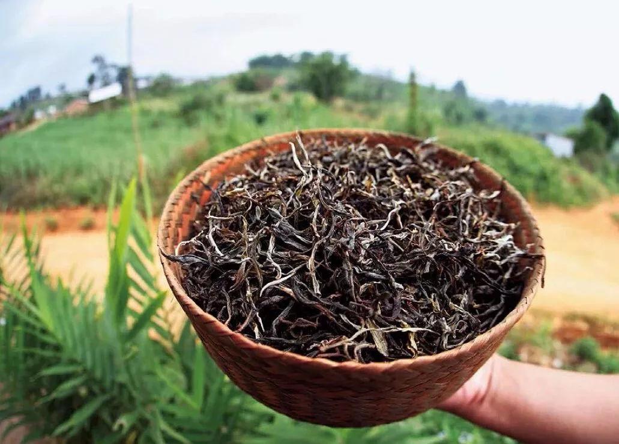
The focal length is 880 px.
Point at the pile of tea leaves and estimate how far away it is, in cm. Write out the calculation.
Location: (353, 252)
Opposite edges: (177, 247), (531, 259)
Span in pixels = √((531 - 177)² + (259 - 247)²) = 354 px
Physical span ≈ 26.7 cm
Depth = focal length × physical span / span in pixels = 880 × 26.7 / 354 = 66.4 cm
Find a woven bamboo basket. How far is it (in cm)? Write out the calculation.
Location: (318, 374)
Opposite edges: (160, 256), (488, 355)
Span in pixels = √((488 - 160)² + (355 - 256)²) = 343 px
Physical span ≈ 24.2 cm
Depth = focal length × physical span / span in pixels = 880 × 24.2 / 343 = 62.1 cm
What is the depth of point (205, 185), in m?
0.757
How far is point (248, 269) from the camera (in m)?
0.643
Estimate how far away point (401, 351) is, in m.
0.617
